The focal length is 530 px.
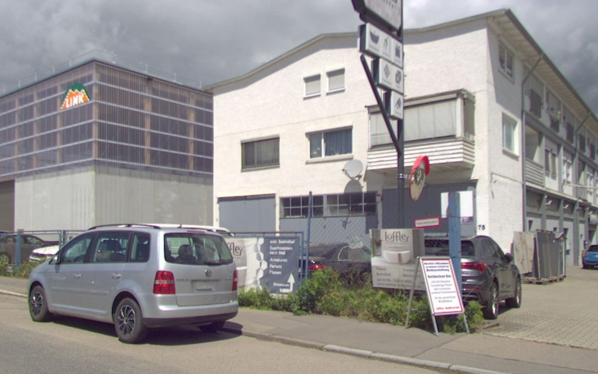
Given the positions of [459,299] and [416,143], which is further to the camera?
[416,143]

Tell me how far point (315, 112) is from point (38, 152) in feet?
77.8

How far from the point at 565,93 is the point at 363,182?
15812 millimetres

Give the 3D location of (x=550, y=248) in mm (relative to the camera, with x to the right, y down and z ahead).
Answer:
(9449, 2295, 20789)

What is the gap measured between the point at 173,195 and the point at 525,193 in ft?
76.9

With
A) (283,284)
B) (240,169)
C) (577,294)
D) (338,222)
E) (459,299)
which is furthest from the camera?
(240,169)

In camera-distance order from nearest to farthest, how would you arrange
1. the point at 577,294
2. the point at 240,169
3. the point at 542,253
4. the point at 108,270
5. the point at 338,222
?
the point at 108,270
the point at 577,294
the point at 542,253
the point at 338,222
the point at 240,169

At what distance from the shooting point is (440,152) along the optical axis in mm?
19698

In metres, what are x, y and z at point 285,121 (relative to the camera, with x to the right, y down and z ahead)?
(-0.67, -3.02, 25.50)

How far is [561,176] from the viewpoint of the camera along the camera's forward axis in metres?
31.6

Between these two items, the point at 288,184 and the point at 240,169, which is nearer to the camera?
the point at 288,184

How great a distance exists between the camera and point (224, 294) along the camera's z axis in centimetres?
753

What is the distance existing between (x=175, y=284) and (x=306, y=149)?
18.2 m

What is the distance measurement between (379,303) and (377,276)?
0.46m

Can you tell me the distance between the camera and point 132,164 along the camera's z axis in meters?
35.0

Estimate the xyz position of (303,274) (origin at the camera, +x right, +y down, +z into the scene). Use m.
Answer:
(0.08, 1.66, 10.17)

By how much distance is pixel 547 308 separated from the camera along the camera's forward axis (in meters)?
12.5

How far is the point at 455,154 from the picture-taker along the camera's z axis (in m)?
19.3

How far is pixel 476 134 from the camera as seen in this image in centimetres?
2032

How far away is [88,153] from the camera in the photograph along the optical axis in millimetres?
33203

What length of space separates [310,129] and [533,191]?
443 inches

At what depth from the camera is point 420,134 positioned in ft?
66.0

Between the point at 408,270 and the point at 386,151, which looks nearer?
the point at 408,270
